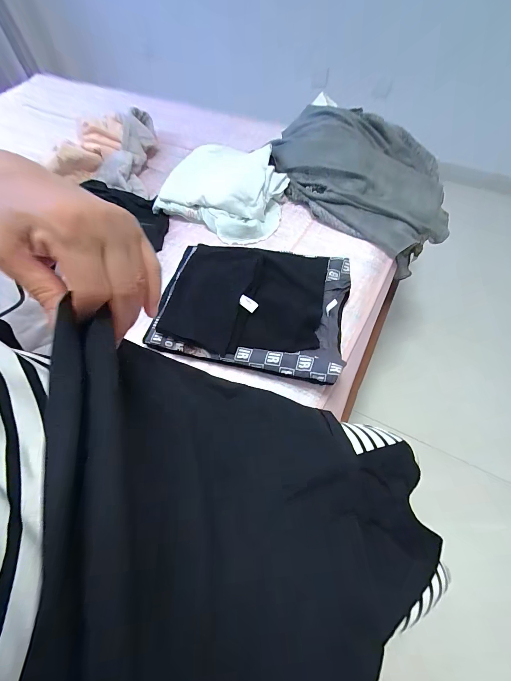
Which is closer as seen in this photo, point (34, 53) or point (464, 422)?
point (464, 422)

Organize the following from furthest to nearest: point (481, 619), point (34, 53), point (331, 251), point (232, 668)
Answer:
point (34, 53), point (481, 619), point (331, 251), point (232, 668)

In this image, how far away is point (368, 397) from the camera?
125.7cm

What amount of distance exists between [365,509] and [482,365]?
3.536 feet

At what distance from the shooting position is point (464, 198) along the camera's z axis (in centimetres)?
109.1

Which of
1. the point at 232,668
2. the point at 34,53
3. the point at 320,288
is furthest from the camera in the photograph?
the point at 34,53

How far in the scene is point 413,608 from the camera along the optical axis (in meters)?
0.359

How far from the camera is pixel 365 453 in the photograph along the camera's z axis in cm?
41.1

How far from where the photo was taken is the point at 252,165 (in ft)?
2.508

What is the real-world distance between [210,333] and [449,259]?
1.051 meters

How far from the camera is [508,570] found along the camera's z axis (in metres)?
1.010

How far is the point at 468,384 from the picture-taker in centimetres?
117.0

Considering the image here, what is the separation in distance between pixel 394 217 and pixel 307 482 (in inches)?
25.37

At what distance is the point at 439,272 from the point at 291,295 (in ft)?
2.880

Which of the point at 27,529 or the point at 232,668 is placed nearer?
the point at 27,529

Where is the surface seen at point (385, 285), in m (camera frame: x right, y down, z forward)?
(0.292, -0.123, 0.645)

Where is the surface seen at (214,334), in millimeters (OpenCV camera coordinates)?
(-77, -11, 539)

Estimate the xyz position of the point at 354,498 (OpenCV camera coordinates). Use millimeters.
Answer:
(137, 218, 395)

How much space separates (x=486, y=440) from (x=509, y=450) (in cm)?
7.3

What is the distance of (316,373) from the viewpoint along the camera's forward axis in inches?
19.16

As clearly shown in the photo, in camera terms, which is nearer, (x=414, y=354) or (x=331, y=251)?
(x=331, y=251)

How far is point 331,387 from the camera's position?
1.752ft

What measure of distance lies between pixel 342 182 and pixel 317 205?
0.261ft
